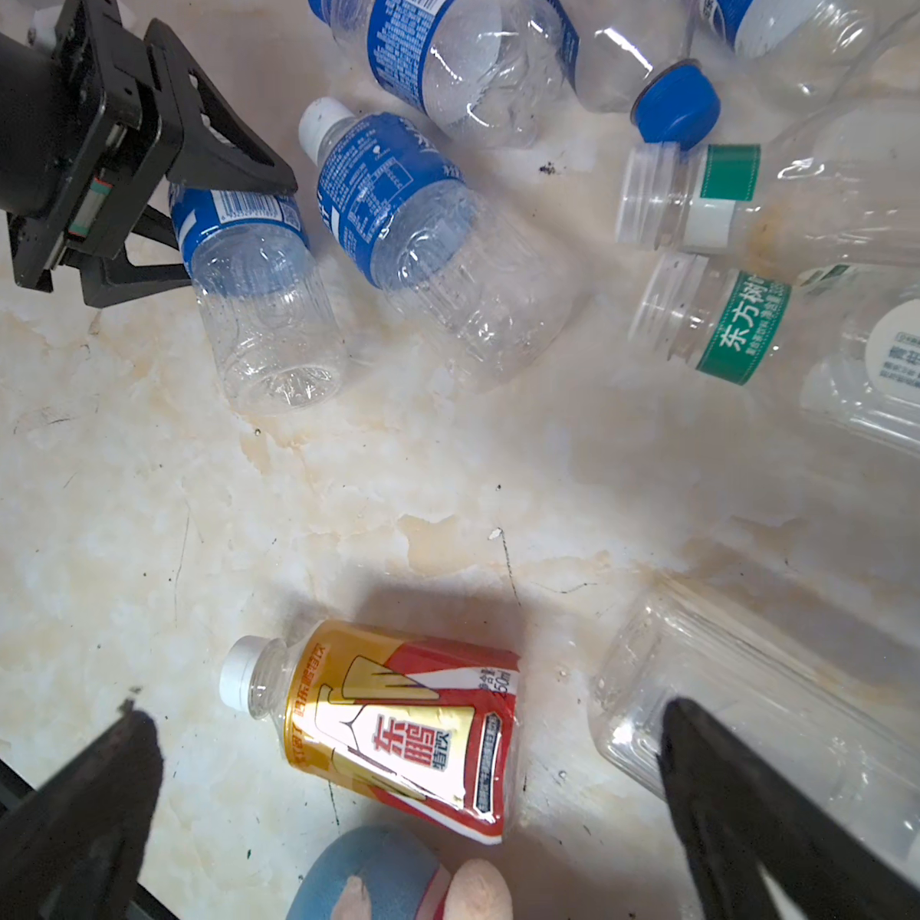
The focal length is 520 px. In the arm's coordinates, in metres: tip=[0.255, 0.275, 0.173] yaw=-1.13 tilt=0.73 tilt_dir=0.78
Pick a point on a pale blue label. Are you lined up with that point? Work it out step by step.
Pale blue label: at (386, 161)
Spot straight below the gripper: (498, 624)
Error right in the picture ≈ -0.033 m
Error up in the picture ≈ 0.188 m
Picture right, in the arm's axes = (cos(yaw), sin(yaw)) = (cos(-1.13), sin(-1.13)) = (0.427, -0.904)
Picture up, in the arm's axes = (-sin(yaw), cos(yaw)) = (0.904, 0.427)
Move = error right × picture right + error up × picture up = -0.033 × (0.427, -0.904) + 0.188 × (0.904, 0.427) = (0.156, 0.110) m
Goal = tip + move = (0.255, 0.275) + (0.156, 0.110) = (0.411, 0.385) m
Length of the move = √(0.156² + 0.110²) = 0.191 m
Lined up (within 0.02 m)? 0.191 ≥ 0.02, so no
